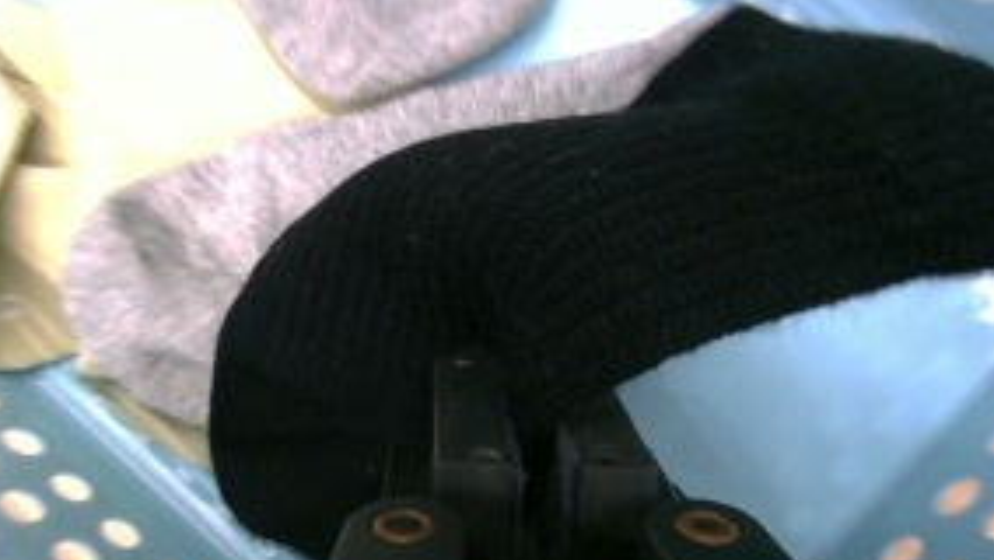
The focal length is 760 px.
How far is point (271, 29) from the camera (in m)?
0.166
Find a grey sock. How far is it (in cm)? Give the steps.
Position in the image: (379, 12)
Endpoints: (257, 22), (523, 22)
Apparent span = 523 - 257 = 266 px
True span: about 5.8 cm
Distance from the camera = focal length * true span / apparent span = 760 * 5.8 / 266 = 16.6 cm
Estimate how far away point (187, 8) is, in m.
0.172
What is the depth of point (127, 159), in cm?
17.4
